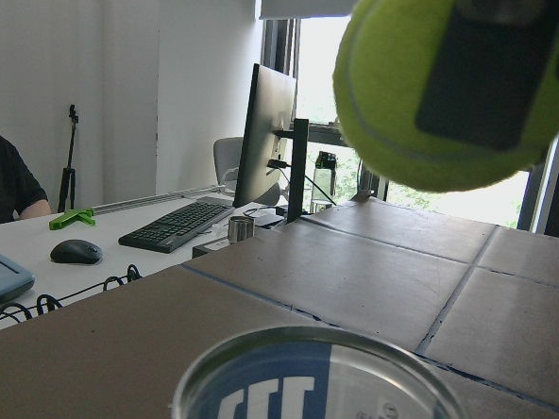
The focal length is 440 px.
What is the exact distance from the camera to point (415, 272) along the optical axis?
799 millimetres

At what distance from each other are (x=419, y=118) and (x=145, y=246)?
1025 mm

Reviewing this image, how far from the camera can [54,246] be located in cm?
103.5

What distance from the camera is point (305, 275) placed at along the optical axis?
0.741 metres

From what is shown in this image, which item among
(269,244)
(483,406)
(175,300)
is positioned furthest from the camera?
(269,244)

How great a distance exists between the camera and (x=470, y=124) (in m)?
0.111

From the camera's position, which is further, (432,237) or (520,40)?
(432,237)

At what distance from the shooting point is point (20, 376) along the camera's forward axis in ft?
1.399

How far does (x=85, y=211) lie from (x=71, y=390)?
93.1 cm

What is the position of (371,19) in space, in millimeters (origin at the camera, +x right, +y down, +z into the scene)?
(23, -49, 112)

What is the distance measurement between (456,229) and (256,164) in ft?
1.737

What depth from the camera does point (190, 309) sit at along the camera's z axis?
59.2cm

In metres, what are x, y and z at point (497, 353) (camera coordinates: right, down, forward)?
(0.272, 0.180, 0.550)

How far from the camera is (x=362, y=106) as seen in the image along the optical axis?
0.388ft

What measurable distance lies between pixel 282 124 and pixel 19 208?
0.962 meters

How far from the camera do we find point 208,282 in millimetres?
677

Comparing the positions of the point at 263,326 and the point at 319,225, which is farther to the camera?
the point at 319,225

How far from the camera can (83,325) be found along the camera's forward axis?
52.7cm

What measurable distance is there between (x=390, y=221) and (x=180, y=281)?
645 mm

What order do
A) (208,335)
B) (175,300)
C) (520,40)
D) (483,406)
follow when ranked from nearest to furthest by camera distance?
(520,40), (483,406), (208,335), (175,300)

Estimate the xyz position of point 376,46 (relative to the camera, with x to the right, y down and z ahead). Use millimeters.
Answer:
(25, -42, 113)

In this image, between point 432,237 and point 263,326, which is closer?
point 263,326

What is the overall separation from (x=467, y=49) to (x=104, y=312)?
0.554 meters
